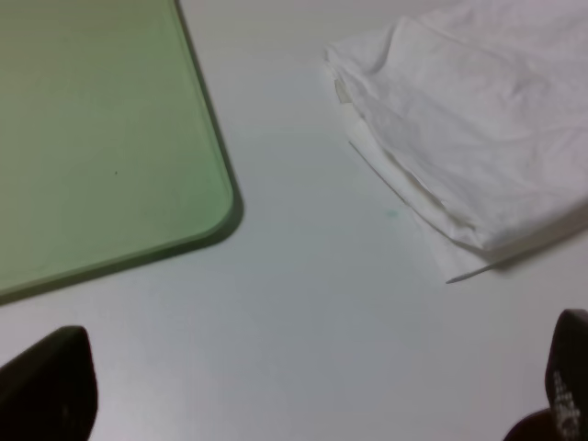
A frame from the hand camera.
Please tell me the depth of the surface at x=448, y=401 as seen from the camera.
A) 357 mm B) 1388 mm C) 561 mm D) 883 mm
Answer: A
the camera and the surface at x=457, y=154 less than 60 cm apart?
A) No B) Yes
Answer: B
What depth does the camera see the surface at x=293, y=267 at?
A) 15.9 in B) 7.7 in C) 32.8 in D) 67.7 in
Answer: A
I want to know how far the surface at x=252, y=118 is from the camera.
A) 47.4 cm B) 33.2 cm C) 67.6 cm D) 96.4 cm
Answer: A
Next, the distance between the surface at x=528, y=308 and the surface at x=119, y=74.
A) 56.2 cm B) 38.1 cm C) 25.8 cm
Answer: B
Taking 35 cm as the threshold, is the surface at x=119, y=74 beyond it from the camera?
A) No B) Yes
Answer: B
